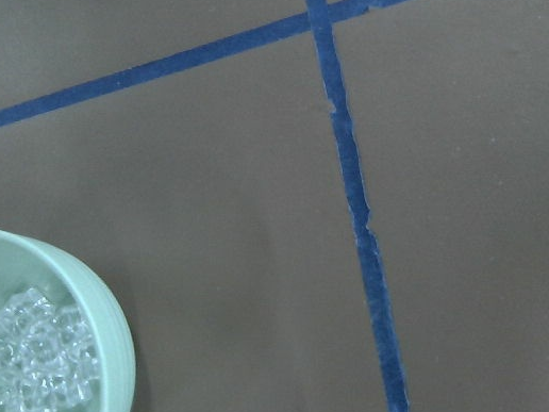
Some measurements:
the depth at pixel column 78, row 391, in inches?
10.0 inches
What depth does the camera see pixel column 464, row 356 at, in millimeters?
213 millimeters
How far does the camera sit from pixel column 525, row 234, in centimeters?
20.7 centimeters
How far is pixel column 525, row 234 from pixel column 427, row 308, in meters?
0.053 meters
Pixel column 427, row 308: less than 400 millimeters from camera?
Yes
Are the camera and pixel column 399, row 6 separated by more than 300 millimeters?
No
